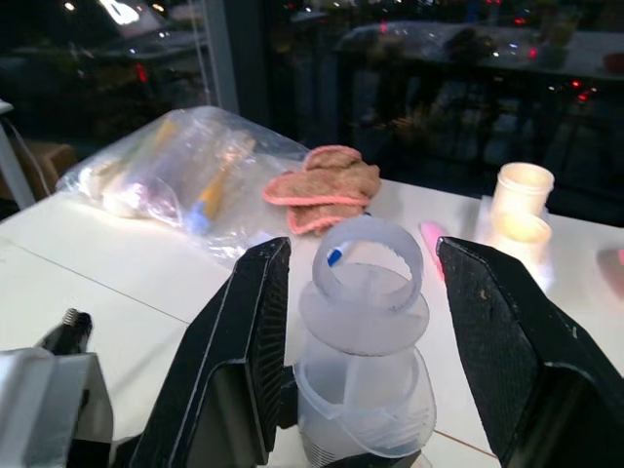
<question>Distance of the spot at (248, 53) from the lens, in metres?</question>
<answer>1.003</answer>
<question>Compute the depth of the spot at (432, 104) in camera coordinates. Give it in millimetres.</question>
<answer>962</answer>
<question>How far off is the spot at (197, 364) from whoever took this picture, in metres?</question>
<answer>0.061</answer>
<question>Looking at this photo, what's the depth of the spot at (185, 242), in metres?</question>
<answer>0.520</answer>
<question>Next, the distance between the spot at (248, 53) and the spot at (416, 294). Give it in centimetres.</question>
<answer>103.6</answer>
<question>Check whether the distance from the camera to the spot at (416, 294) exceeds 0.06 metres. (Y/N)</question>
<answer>Y</answer>
